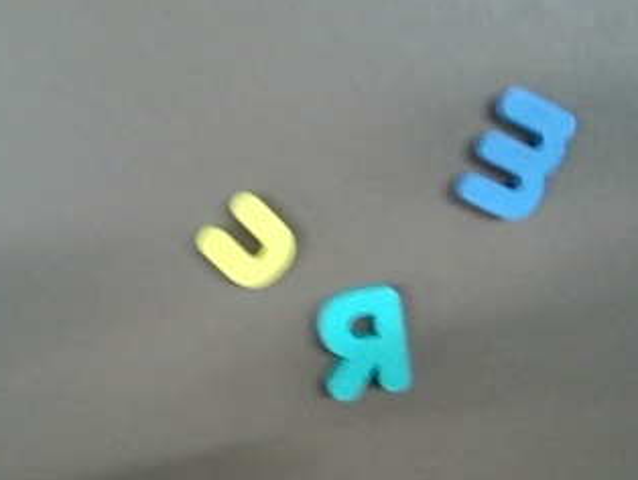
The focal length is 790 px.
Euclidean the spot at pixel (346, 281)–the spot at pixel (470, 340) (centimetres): 4.6
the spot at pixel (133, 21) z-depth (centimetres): 23.2
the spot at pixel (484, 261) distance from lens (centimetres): 25.4
